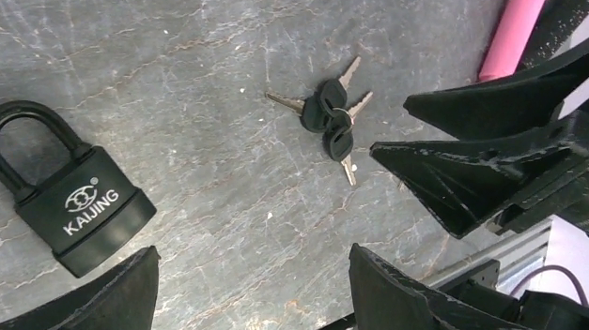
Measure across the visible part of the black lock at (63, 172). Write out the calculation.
Actual span ≈ 4.8 cm
Edge pixels: (18, 213), (92, 146)
Span in pixels = √((92 - 18)² + (213 - 146)²) = 100 px
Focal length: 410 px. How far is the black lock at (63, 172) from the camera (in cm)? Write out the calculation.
Distance = focal length × actual span / span in pixels = 410 × 4.8 / 100 = 19.7 cm
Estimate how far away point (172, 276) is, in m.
0.276
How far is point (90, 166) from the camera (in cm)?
20.6
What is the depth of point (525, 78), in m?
0.240
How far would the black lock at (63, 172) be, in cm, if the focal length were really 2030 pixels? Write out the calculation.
Distance = focal length × actual span / span in pixels = 2030 × 4.8 / 100 = 97.4 cm
